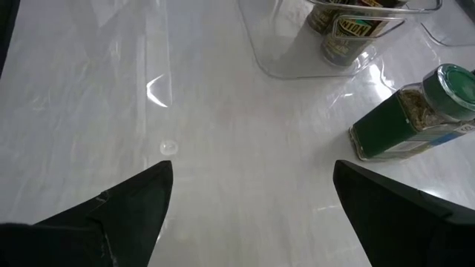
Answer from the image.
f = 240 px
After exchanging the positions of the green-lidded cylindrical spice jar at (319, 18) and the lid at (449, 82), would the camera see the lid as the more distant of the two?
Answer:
yes
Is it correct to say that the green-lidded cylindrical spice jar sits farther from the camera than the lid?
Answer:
yes
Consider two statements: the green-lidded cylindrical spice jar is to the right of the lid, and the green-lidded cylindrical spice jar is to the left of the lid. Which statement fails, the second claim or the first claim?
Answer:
the first claim
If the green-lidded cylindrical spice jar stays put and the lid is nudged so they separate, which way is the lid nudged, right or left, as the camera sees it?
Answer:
right
